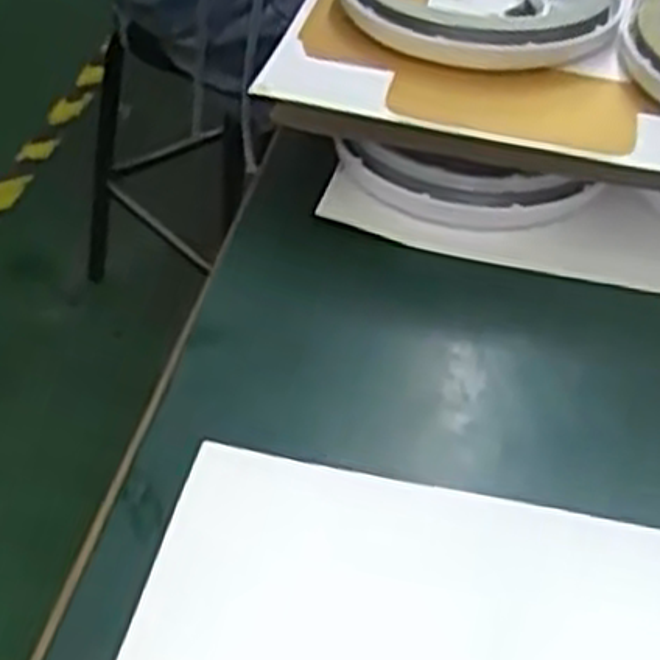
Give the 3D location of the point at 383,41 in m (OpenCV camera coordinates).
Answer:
(0.024, -0.130, 0.512)

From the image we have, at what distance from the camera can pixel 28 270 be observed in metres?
1.73

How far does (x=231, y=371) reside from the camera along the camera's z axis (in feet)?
1.40

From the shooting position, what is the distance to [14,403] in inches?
58.72

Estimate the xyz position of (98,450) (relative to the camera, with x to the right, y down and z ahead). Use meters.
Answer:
(-0.283, 0.148, 1.393)

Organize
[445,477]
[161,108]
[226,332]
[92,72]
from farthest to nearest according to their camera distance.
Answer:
[92,72]
[161,108]
[226,332]
[445,477]

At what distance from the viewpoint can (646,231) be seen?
49.5 centimetres

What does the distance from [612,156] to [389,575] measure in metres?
0.19

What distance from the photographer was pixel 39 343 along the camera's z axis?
157.5cm

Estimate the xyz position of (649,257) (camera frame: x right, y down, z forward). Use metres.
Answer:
(0.137, -0.031, 0.485)

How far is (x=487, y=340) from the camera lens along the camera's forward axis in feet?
1.50

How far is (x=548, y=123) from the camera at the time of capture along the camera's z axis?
18.28 inches

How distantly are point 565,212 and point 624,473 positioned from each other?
14.7 cm

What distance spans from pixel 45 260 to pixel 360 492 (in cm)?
144.3

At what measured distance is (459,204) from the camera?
1.615 ft

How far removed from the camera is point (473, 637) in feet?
1.35

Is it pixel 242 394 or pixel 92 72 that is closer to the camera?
pixel 242 394

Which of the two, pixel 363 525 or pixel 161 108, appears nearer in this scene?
pixel 363 525

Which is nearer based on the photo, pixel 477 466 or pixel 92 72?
pixel 477 466

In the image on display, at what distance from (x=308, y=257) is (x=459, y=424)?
11.2cm

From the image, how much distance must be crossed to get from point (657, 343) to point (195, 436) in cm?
19.4

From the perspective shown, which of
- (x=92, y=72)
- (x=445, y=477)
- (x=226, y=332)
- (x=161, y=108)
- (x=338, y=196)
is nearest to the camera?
(x=445, y=477)

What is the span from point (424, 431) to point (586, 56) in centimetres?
19.8
